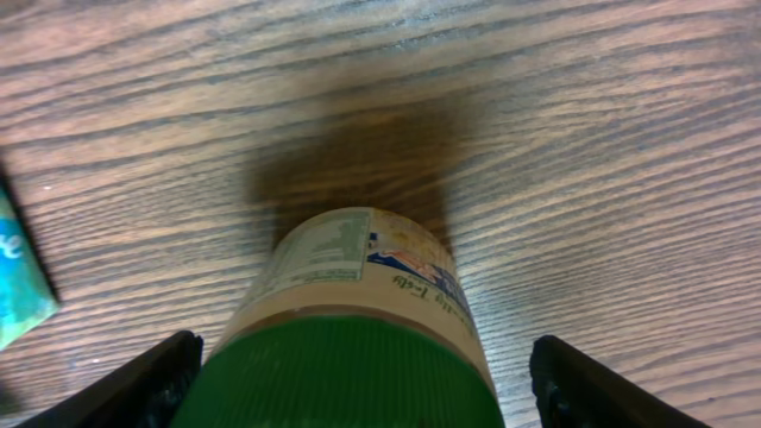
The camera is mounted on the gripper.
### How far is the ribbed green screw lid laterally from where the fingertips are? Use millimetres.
Left 6 mm

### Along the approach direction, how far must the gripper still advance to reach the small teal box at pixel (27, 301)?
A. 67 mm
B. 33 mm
B

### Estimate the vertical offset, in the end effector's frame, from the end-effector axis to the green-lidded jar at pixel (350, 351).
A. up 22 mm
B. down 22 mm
A

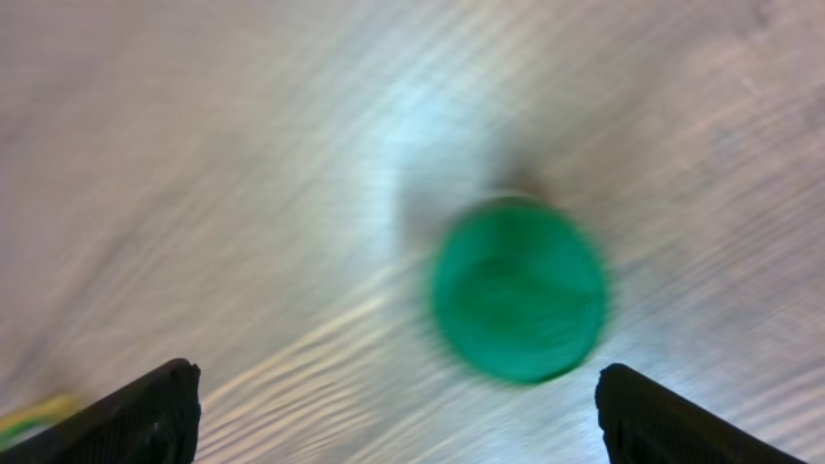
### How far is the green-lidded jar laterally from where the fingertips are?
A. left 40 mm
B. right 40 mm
B

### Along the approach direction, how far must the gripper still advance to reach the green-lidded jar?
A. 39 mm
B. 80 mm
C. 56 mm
C

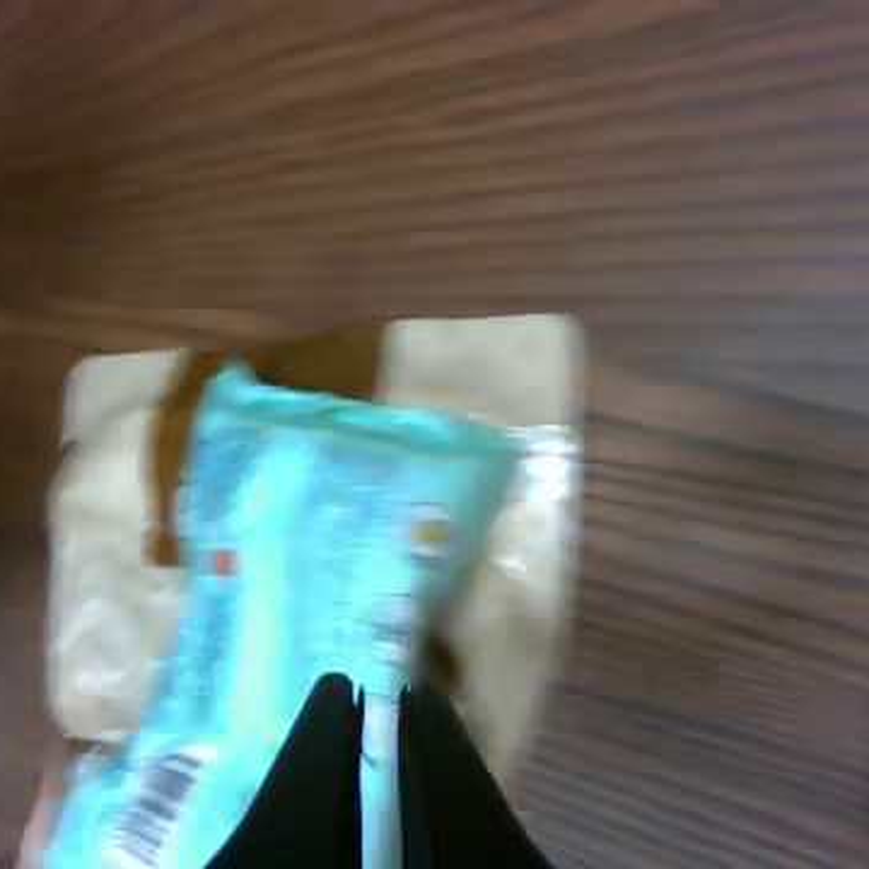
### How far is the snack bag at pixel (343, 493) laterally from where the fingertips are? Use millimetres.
Left 12 mm

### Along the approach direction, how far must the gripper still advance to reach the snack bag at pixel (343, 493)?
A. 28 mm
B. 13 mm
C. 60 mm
C

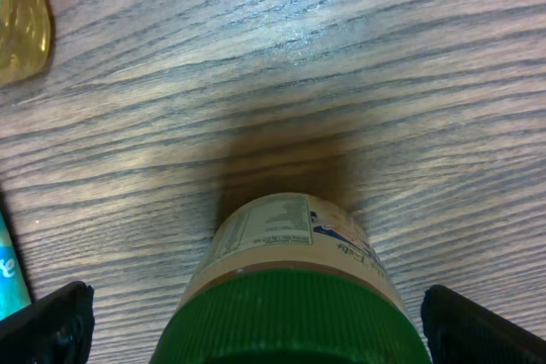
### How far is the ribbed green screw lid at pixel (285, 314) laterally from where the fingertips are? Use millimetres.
Right 4 mm

